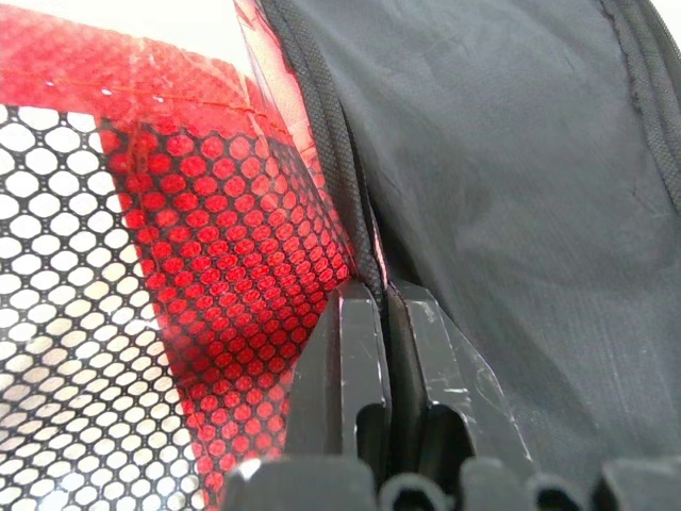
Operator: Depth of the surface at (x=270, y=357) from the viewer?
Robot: 10.4cm
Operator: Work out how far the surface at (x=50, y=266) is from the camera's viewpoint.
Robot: 8.2cm
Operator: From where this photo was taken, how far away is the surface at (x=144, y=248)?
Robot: 8.6cm
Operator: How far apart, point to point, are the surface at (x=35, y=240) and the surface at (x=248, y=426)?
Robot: 6.4cm
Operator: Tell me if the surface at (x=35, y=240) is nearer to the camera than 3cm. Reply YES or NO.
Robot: NO
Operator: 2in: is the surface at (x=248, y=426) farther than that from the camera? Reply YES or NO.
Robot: YES
